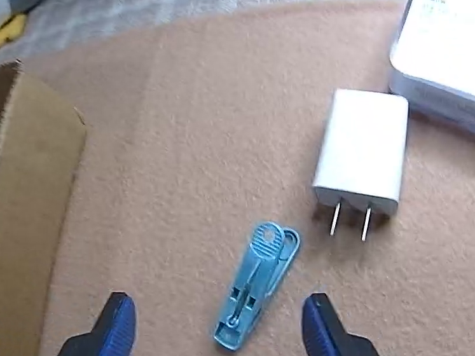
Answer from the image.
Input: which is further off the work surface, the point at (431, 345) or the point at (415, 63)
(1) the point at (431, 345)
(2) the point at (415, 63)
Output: (2)
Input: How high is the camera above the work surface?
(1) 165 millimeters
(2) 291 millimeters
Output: (1)
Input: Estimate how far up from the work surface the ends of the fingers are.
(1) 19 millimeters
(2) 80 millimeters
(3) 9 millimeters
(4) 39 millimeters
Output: (4)
